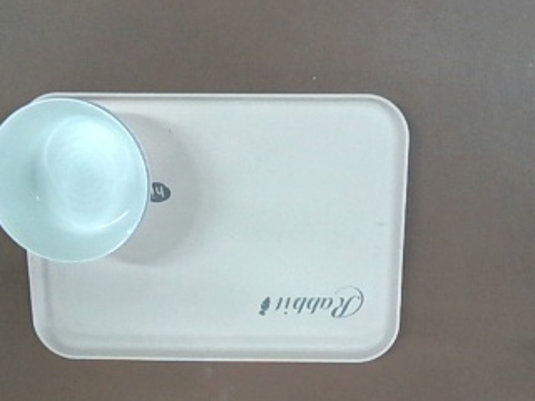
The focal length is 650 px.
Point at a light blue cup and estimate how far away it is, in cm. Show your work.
Pixel: (64, 164)
Opposite edges: (5, 119), (126, 239)
Size in pixels = √((126 - 5)² + (239 - 119)²) = 170 px
Real size ≈ 11.9 cm
Distance = focal length × real size / size in pixels = 650 × 11.9 / 170 = 45.5 cm
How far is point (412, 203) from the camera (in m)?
0.519
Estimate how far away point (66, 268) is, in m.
0.534
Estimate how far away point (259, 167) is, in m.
0.513
